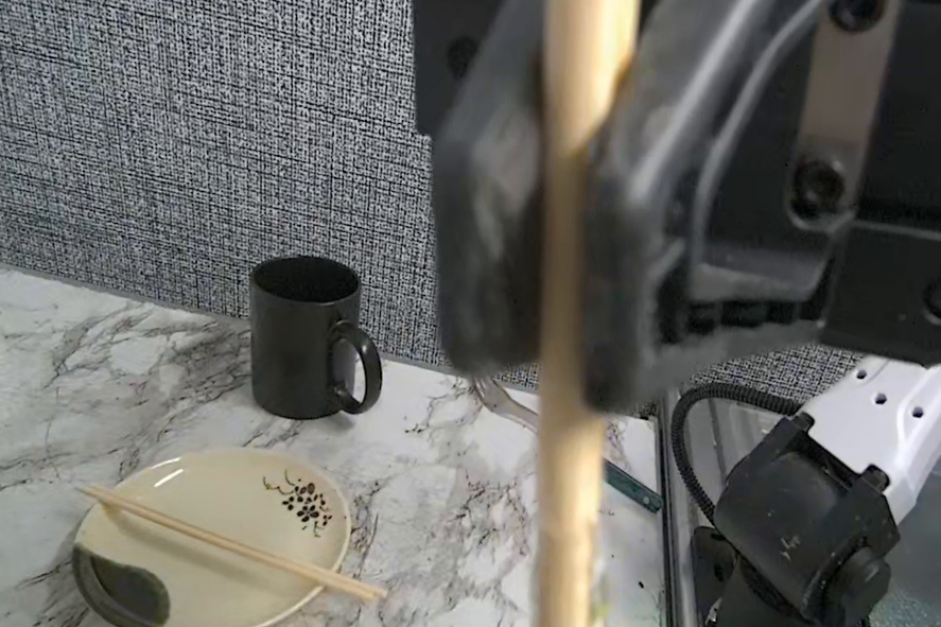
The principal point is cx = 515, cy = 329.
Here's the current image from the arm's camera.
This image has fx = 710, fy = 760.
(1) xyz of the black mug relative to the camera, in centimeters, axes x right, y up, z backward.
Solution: (-17.0, 0.9, -51.1)
